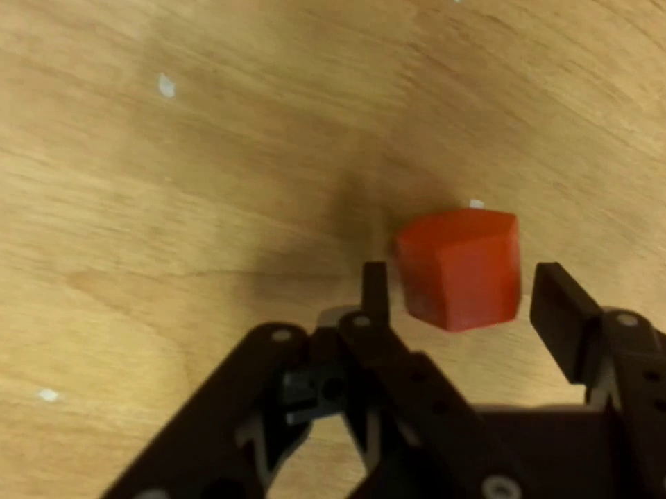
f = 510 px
How much distance separates the camera from the point at (127, 454) (inches)?
~7.3 in

Estimate how far from the lens the point at (23, 432) is. [inches]
~7.0 in

Is the point at (646, 476) farther from the camera than the point at (608, 378), or is it the other way around?
the point at (608, 378)

The point at (295, 75): more than 3 in from the lens or not? Yes or no?
yes

Work out how far the point at (610, 403) is from the camera's viewpoint. [inches]
~3.7 in

